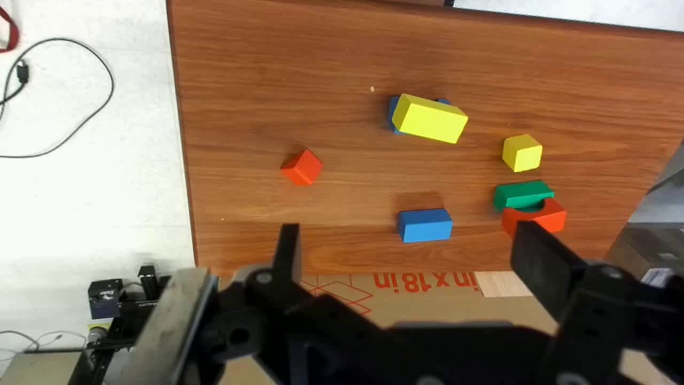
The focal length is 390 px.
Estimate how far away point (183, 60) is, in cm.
36.8
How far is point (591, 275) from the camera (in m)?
0.116
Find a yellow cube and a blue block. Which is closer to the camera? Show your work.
Yellow cube: pixel (430, 119), depth ≈ 36.7 cm
Blue block: pixel (424, 225), depth ≈ 49.4 cm
Compare the depths: 36.7 < 49.4
Closer to the camera: yellow cube
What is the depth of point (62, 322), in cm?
61.7
